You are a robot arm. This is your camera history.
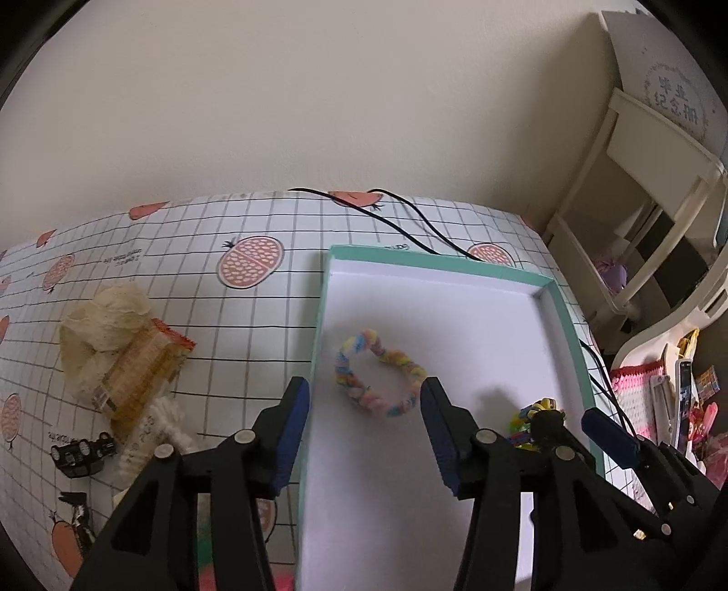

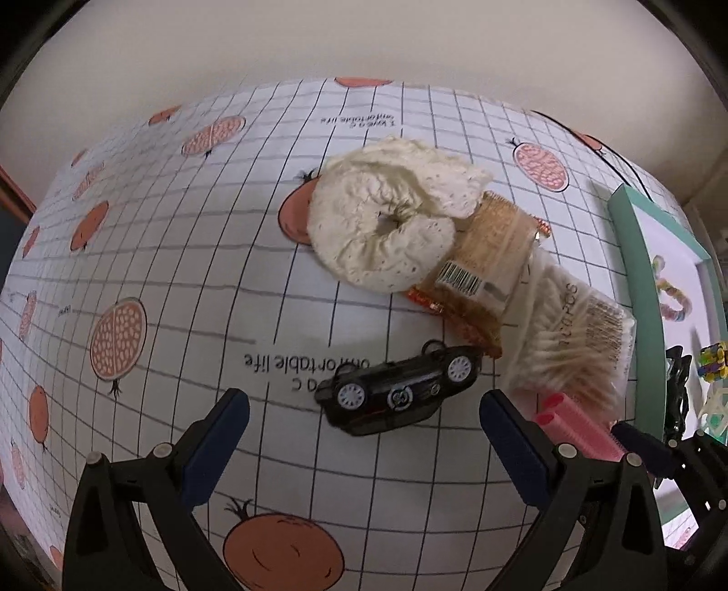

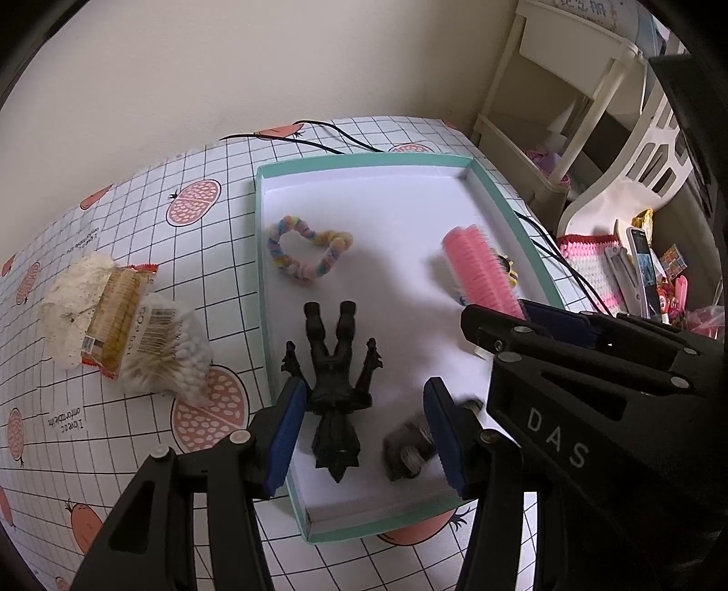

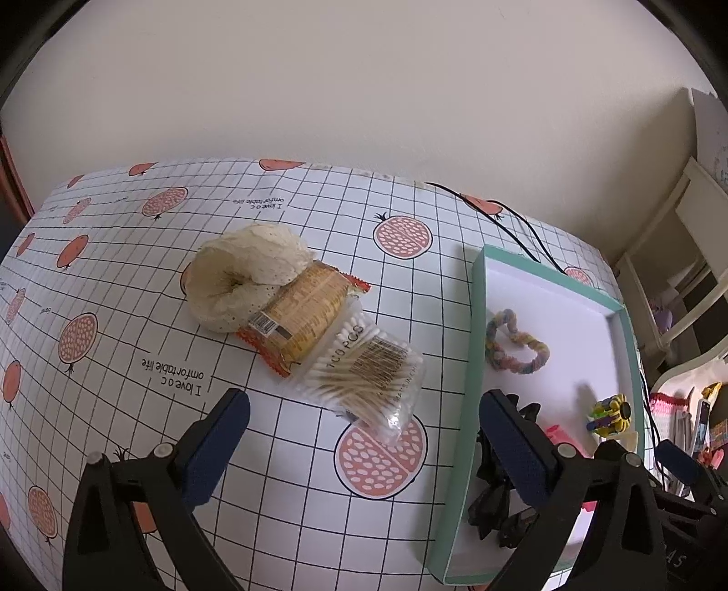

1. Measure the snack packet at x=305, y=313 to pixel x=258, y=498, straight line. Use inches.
5.4
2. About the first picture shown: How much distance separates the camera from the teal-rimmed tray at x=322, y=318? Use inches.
7.7
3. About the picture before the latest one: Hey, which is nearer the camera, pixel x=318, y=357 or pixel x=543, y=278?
pixel x=318, y=357
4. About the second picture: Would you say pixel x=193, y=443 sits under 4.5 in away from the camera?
Yep.
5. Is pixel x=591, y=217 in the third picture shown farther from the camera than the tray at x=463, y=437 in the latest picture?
Yep.
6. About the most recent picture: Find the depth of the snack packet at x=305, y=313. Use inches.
7.8
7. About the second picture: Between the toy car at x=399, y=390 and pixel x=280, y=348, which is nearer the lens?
toy car at x=399, y=390
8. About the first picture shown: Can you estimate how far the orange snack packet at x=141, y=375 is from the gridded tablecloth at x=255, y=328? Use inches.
3.9
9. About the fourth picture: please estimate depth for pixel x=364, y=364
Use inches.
6.9
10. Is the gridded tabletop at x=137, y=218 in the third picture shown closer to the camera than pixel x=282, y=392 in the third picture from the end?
Nope.
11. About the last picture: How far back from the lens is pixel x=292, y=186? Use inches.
12.6
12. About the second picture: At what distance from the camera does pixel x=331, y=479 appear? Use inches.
4.6
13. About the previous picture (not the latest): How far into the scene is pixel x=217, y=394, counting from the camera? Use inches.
6.5
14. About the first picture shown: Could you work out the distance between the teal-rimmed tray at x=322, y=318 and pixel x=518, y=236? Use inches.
11.8
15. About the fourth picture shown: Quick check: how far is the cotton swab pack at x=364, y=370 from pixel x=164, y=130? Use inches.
20.9
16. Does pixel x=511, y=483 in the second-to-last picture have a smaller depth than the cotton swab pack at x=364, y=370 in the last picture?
Yep.
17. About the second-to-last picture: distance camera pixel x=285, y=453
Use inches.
3.0
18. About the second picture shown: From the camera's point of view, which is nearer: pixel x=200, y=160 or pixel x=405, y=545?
pixel x=405, y=545
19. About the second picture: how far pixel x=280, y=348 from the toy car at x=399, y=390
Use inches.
2.7
